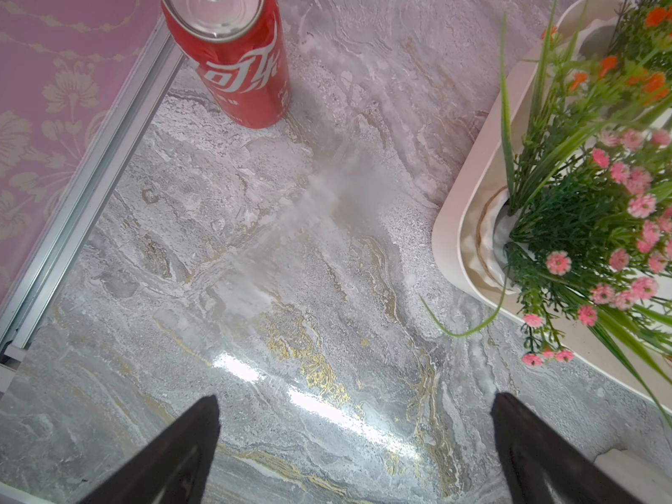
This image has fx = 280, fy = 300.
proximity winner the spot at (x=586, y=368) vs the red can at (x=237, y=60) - The red can at (x=237, y=60).
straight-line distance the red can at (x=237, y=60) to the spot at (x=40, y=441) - 0.339 m.
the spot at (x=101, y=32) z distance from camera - 0.258 m.
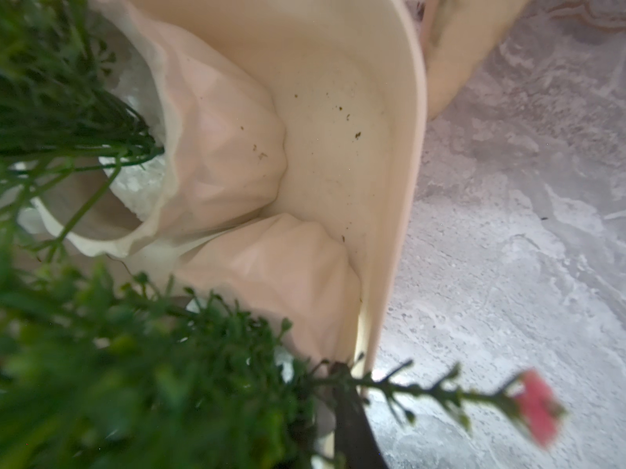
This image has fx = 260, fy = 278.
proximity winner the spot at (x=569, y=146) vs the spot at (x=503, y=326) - The spot at (x=569, y=146).
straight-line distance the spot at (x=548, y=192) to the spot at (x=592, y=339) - 0.076 m.
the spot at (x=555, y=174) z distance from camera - 0.125 m.
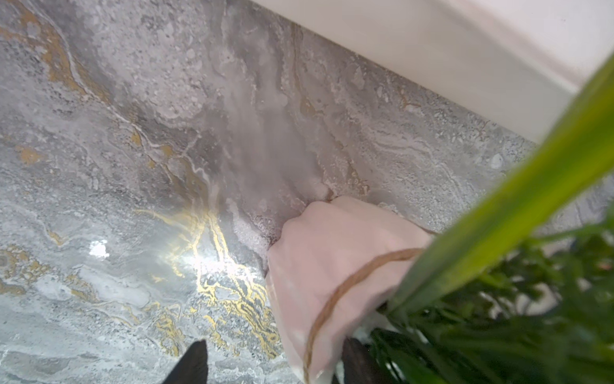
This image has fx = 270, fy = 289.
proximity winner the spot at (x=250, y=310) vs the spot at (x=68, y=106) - The spot at (x=68, y=106).
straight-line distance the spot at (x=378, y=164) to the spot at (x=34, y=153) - 0.182 m.
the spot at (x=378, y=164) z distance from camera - 0.175 m.
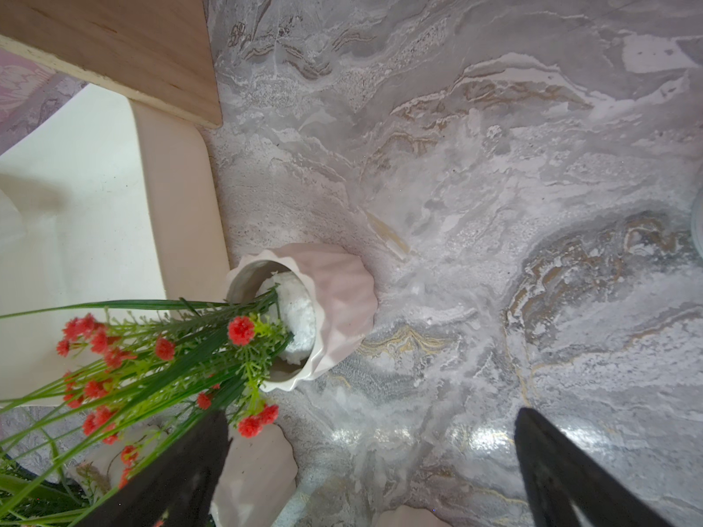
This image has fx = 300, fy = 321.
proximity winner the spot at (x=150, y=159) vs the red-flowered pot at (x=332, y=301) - The red-flowered pot at (x=332, y=301).
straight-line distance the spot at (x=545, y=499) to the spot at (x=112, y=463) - 0.399 m.
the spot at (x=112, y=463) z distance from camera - 0.318 m.
